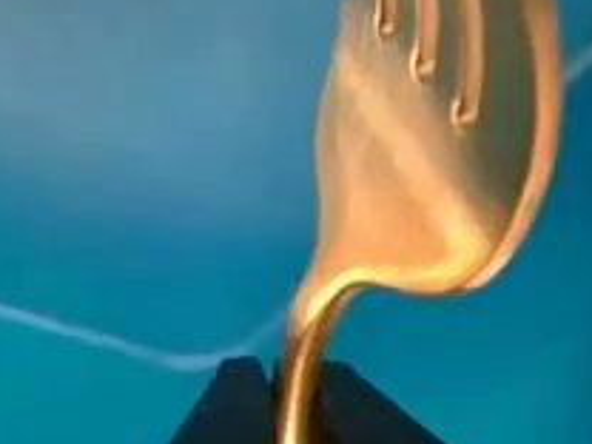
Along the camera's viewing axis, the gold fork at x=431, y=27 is 95 millimetres out.
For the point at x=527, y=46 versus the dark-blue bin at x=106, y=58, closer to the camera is the point at x=527, y=46.
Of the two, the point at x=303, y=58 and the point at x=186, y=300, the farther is the point at x=186, y=300.
